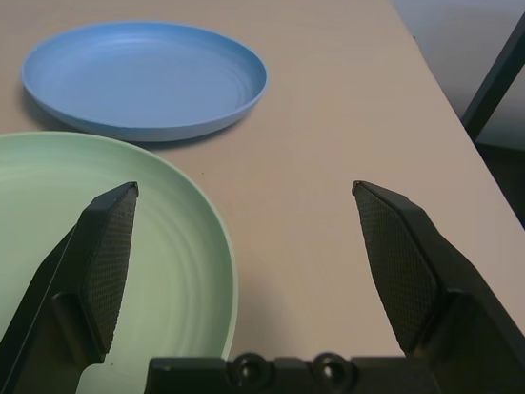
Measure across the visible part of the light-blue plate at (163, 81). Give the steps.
Actual span ≈ 18.8 cm
Opposite edges: (23, 81), (266, 81)
Apparent span = 266 - 23 = 243 px
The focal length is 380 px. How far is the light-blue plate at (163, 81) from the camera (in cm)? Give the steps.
Depth = focal length · actual span / apparent span = 380 · 18.8 / 243 = 29.4 cm
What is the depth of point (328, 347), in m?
0.17
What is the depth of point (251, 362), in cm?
6.4
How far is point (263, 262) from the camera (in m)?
0.20
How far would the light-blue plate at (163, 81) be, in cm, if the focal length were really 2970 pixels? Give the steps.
Depth = focal length · actual span / apparent span = 2970 · 18.8 / 243 = 229.8 cm
